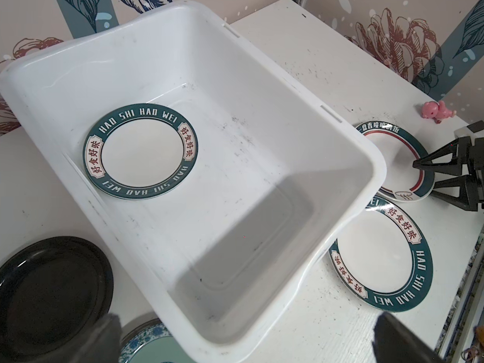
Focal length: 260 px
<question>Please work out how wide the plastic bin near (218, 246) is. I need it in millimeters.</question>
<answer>Approximately 314 mm.</answer>
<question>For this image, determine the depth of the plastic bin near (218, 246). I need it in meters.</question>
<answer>Estimated at 0.402 m.</answer>
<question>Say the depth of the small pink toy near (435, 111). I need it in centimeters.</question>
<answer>Roughly 60.1 cm.</answer>
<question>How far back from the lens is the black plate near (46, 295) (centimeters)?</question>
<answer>Around 33.4 cm.</answer>
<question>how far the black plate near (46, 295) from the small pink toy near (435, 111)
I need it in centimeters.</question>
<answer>About 79.4 cm apart.</answer>
